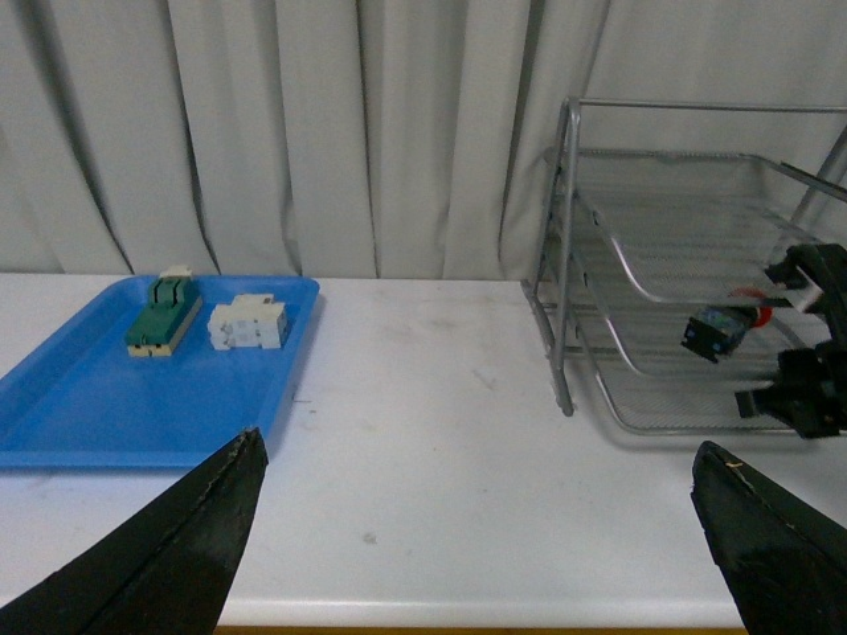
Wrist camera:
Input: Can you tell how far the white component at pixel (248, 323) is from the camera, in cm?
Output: approx. 56.7 cm
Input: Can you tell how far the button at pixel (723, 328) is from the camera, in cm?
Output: approx. 38.6 cm
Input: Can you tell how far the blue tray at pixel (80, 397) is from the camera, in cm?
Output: approx. 52.5 cm
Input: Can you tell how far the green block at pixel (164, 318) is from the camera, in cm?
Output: approx. 58.6 cm
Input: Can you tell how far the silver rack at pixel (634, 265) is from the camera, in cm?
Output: approx. 37.6 cm
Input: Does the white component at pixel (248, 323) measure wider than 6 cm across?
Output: yes
